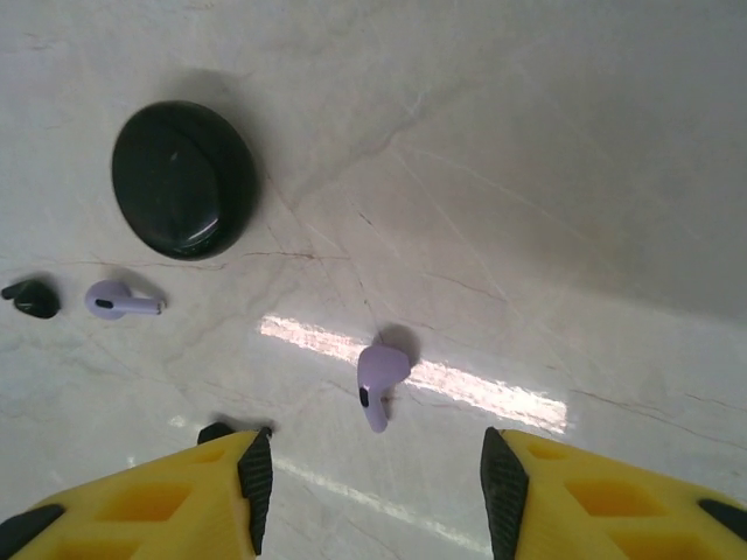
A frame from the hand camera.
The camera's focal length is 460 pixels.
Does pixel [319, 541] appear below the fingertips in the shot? yes
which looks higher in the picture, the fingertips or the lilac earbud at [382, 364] the lilac earbud at [382, 364]
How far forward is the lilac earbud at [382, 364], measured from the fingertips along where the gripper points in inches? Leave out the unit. 1.9
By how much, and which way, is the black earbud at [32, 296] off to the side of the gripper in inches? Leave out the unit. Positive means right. -5.8
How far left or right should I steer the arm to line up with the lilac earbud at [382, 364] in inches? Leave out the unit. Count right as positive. 0.1
